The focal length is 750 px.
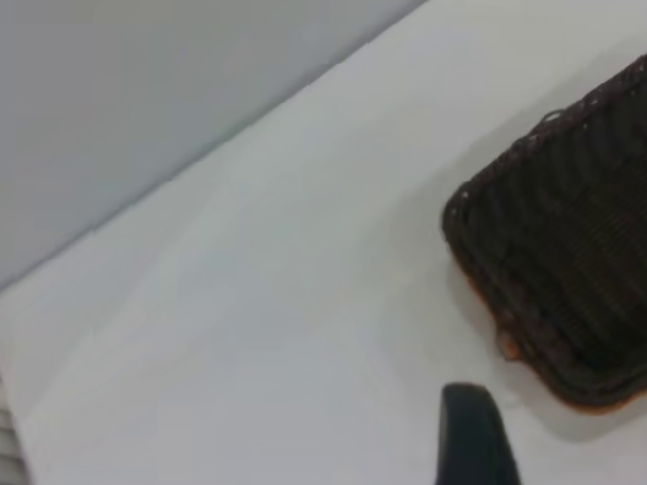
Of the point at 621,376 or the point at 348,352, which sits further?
the point at 348,352

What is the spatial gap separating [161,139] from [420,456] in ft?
1.39

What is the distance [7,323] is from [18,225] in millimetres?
117

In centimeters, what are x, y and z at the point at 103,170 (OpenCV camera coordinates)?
(-23.2, -7.6, 80.0)

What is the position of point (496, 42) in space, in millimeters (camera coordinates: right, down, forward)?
(181, -209, 785)

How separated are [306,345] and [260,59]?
0.31m

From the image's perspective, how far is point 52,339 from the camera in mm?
810

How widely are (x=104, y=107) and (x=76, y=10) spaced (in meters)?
0.12

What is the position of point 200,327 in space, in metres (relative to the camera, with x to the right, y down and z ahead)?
(-0.125, 0.087, 0.765)

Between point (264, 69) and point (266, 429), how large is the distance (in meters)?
0.38

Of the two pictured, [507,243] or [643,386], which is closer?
[643,386]

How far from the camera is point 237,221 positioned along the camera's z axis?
0.80 meters

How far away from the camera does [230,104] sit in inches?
32.26

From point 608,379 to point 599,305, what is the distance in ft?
0.39

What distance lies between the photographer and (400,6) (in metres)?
0.83

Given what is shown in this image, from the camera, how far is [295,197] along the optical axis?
79.1 centimetres

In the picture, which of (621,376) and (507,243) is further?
(507,243)

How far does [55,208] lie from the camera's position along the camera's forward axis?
0.81m

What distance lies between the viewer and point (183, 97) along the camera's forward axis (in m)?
0.78

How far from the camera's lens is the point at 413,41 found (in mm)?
818

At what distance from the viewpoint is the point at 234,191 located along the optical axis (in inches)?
32.20
